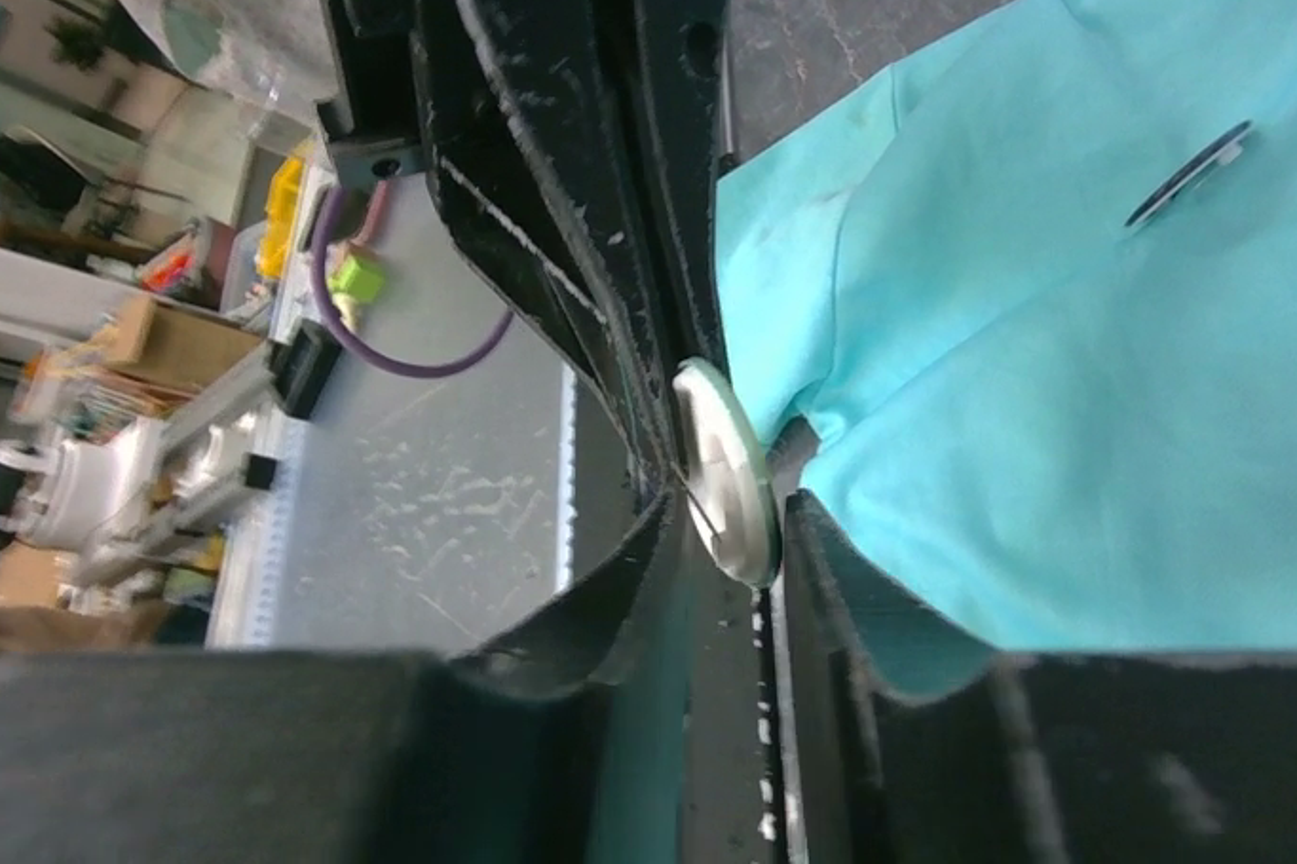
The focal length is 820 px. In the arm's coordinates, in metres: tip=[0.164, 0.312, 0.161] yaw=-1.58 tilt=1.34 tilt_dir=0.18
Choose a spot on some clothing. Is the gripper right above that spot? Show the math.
Clothing: at (1184, 428)
Spot straight below the gripper: (1022, 602)
Gap right in the picture: about 0.054 m
Gap up in the picture: about 0.047 m
Picture right, in the arm's axes = (cos(yaw), sin(yaw)) = (cos(-1.58), sin(-1.58)) = (-0.009, -1.000)
Picture up, in the arm's axes = (-sin(yaw), cos(yaw)) = (1.000, -0.009)
Move = gap right * picture right + gap up * picture up = 0.054 * (-0.009, -1.000) + 0.047 * (1.000, -0.009) = (0.047, -0.054) m
New position = tip + move = (0.164, 0.312) + (0.047, -0.054) = (0.211, 0.258) m
Distance to move = sqrt(0.047^2 + (-0.054)^2) = 0.072 m
Lined up (within 0.02 m)? 0.072 >= 0.02, so no
